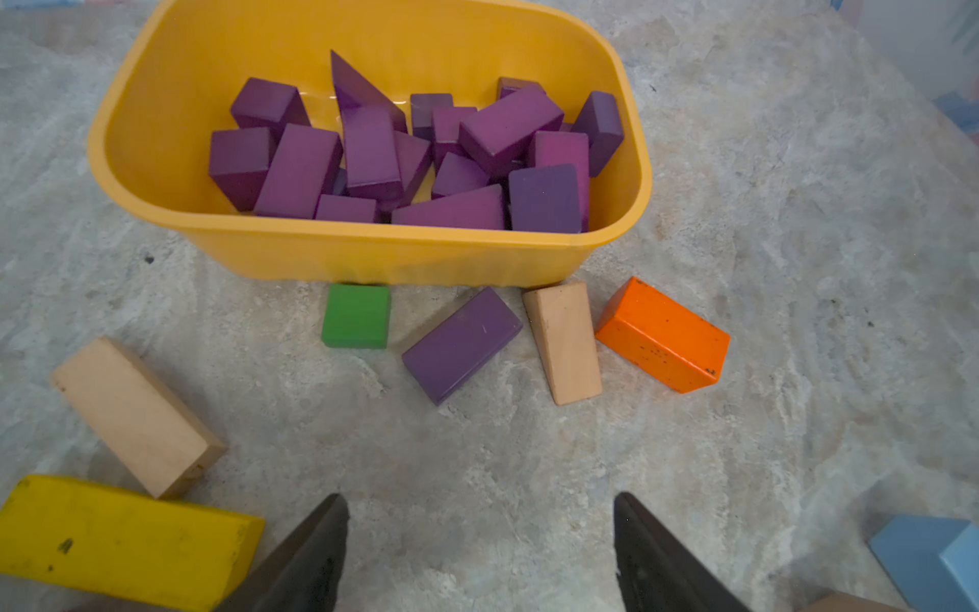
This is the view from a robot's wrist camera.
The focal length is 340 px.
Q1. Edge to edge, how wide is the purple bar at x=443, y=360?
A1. 1in wide.

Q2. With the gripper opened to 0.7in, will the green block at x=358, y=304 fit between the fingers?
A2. No

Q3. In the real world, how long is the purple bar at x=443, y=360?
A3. 2in, roughly.

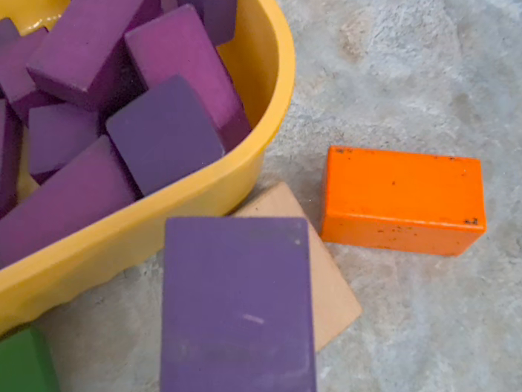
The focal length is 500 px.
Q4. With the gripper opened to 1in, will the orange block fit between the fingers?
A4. No

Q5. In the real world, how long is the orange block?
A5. 2in, roughly.

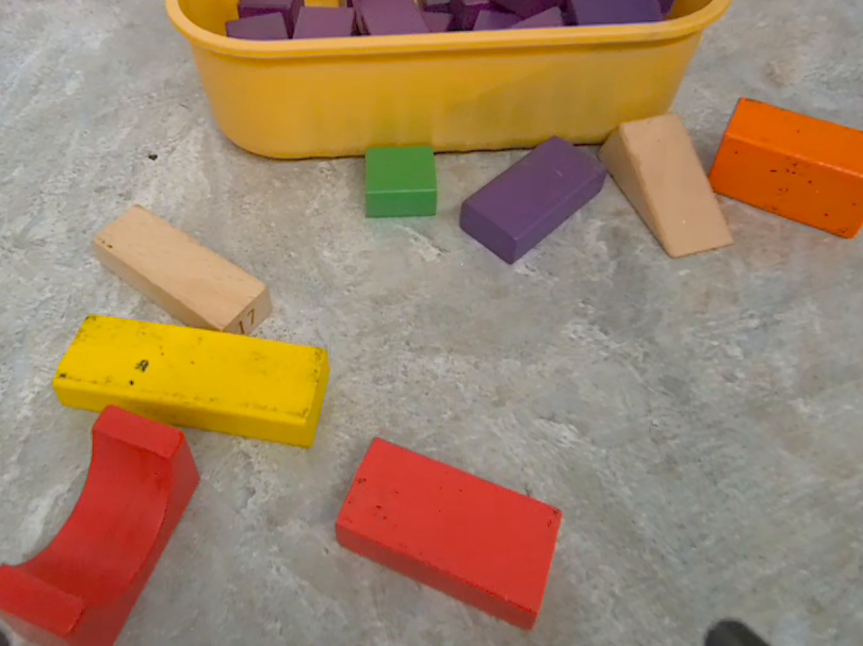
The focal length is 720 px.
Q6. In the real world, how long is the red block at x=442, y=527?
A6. 2in, roughly.

